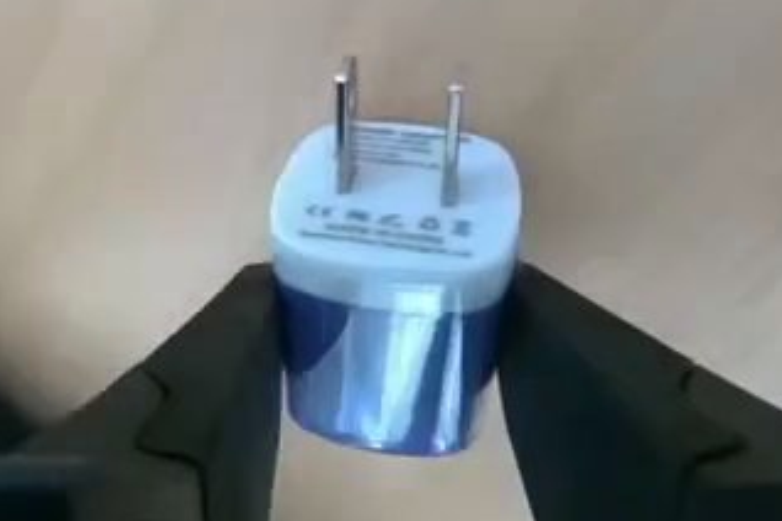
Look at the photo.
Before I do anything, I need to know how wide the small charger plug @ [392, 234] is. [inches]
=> Approximately 1.1 inches.
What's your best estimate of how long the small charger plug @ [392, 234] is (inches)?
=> Somewhere around 1.6 inches.
